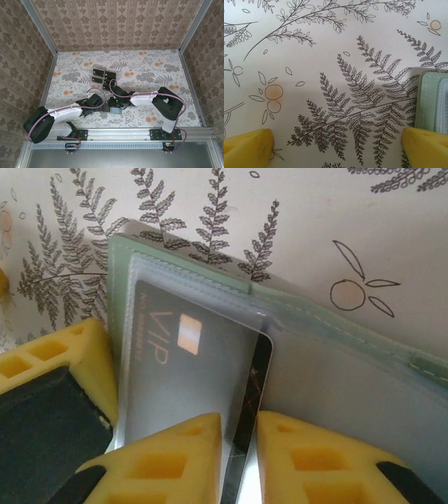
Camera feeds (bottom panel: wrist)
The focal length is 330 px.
Is the black credit card near 173,353 at a distance of less than 5 centimeters from the tips of the gripper fingers? yes
Is the grey-green card holder near 333,321 at a distance of less than 9 centimeters from the tips of the gripper fingers? yes
